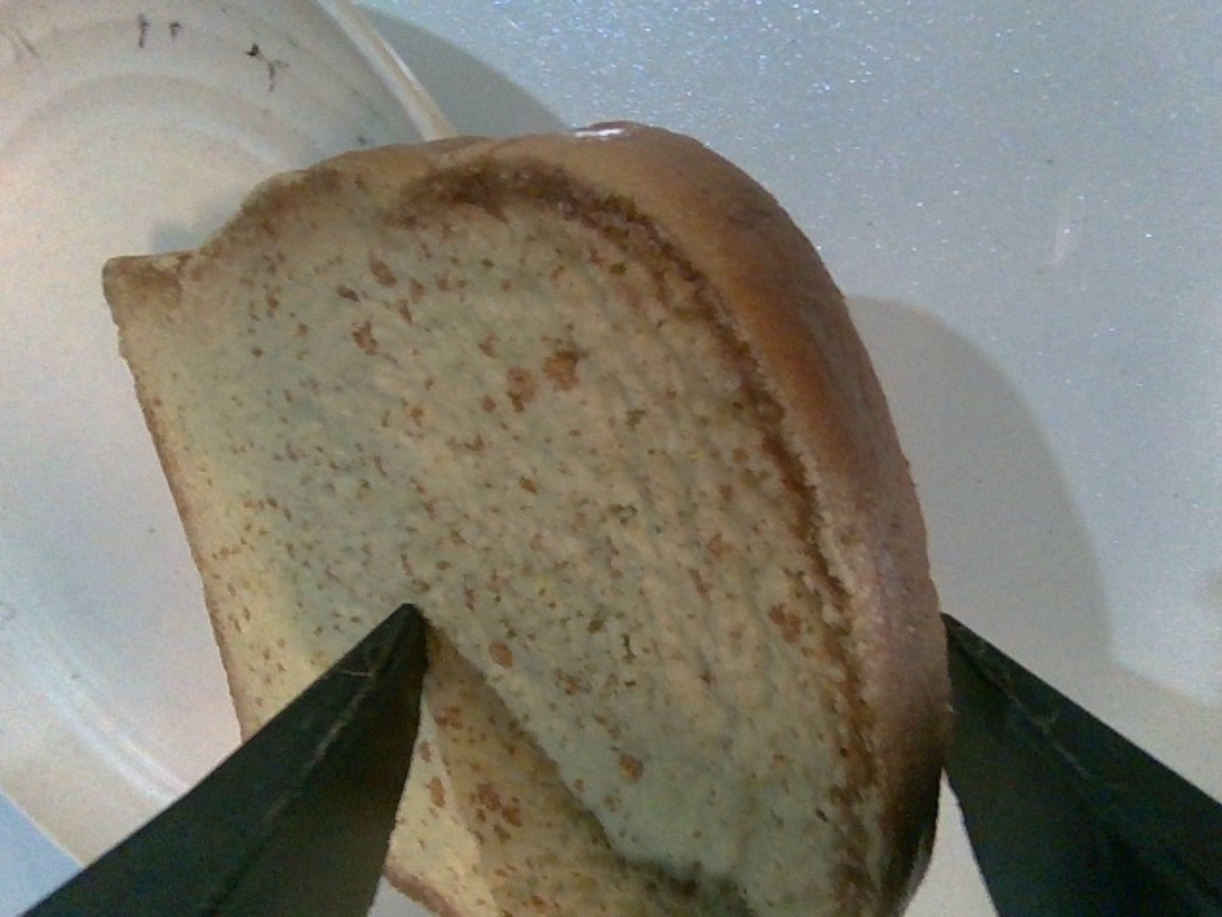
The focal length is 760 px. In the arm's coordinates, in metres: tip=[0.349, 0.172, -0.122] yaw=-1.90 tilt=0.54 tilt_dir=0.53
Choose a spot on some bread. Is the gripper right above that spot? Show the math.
Bread: at (571, 516)
Spot straight below the gripper: (670, 637)
Offset right in the image ≈ -0.004 m
Offset up in the image ≈ 0.021 m
Image right, in the arm's axes = (cos(yaw), sin(yaw)) = (cos(-1.90), sin(-1.90)) = (-0.323, -0.946)
Image up, in the arm's axes = (-sin(yaw), cos(yaw)) = (0.946, -0.323)
Move = offset right * image right + offset up * image up = -0.004 * (-0.323, -0.946) + 0.021 * (0.946, -0.323) = (0.021, -0.003) m
Target = tip + move = (0.349, 0.172) + (0.021, -0.003) = (0.370, 0.169) m
Distance to move = sqrt(0.021^2 + (-0.003)^2) = 0.021 m
Lined up (within 0.02 m)? 0.021 >= 0.02, so no
